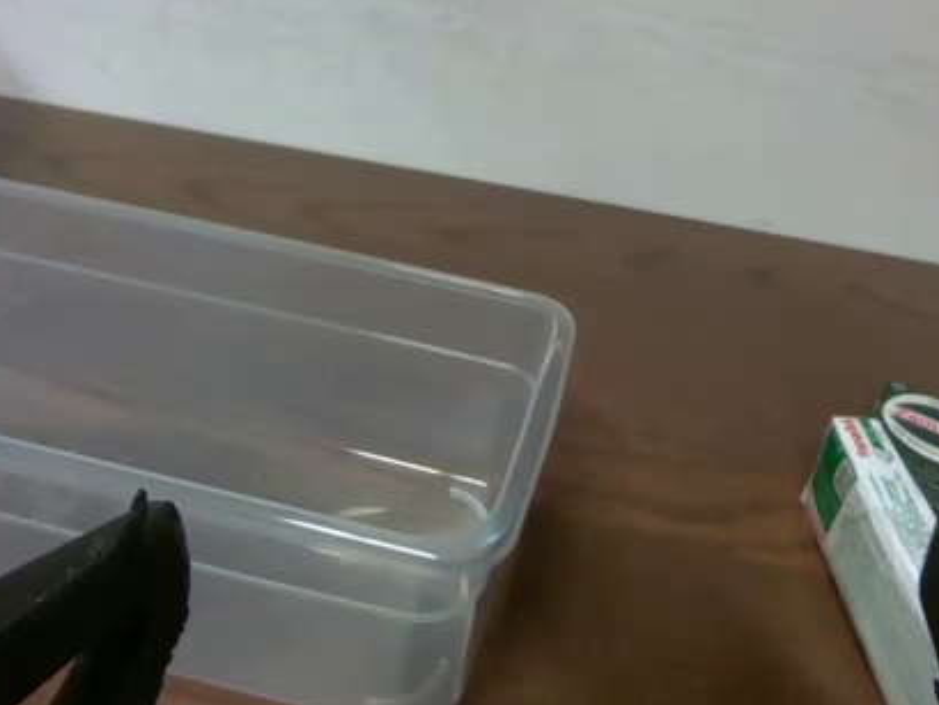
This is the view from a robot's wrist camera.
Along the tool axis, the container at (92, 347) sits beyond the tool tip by 22 cm.
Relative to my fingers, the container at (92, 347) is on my left.
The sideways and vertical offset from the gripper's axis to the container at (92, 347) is 21 cm left and 9 cm down.
